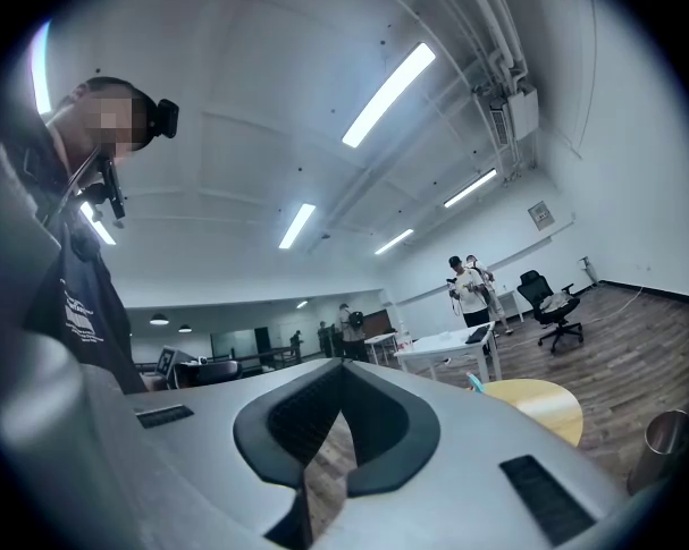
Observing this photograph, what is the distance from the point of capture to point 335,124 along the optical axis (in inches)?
81.32

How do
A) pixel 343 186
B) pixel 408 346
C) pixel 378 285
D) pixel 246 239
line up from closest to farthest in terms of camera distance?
1. pixel 408 346
2. pixel 343 186
3. pixel 246 239
4. pixel 378 285

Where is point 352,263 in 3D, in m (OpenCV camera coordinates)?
(0.277, -0.395, 5.973)

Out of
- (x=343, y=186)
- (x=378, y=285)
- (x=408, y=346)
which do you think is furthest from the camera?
(x=378, y=285)

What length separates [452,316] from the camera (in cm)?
432.1

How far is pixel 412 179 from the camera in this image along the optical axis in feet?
10.73

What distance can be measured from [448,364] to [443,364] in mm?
114

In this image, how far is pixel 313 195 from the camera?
3.25 metres

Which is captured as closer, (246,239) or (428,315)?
(246,239)

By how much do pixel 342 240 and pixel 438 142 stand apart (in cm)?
333.0

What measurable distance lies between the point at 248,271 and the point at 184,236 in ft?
5.68

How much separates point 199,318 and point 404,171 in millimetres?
5905

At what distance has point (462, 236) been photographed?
4132 millimetres

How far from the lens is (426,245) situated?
5080 millimetres

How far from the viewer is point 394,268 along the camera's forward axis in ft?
19.90

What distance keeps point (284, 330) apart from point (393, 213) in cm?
449.5

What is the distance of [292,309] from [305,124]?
15.282 ft

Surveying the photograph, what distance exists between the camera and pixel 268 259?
4333 mm

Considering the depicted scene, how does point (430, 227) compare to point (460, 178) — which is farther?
point (430, 227)

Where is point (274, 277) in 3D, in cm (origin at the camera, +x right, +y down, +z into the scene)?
(-187.3, 6.3, 439.4)

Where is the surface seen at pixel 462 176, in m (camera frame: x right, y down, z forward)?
(2.758, -2.298, 3.231)

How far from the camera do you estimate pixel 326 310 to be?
580.7 centimetres

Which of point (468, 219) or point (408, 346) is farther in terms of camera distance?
point (468, 219)
